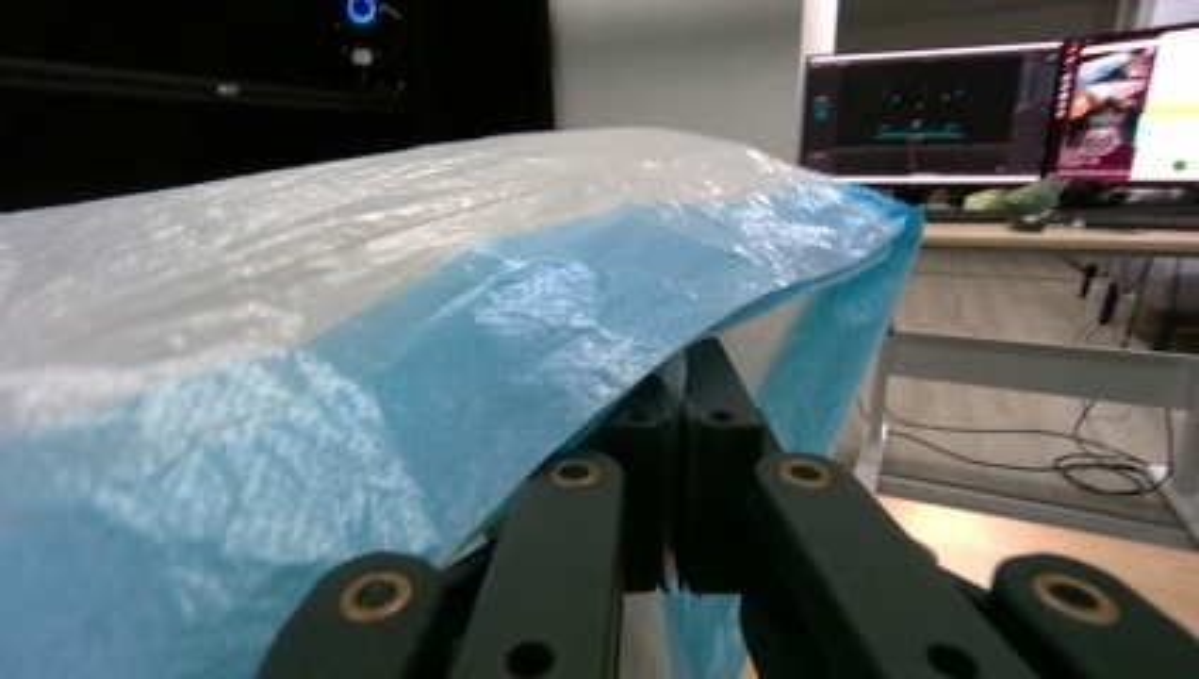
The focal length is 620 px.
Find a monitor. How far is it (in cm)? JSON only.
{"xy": [931, 117], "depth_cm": 161.2}
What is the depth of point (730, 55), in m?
1.647
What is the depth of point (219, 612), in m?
0.073
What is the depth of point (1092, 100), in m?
1.483
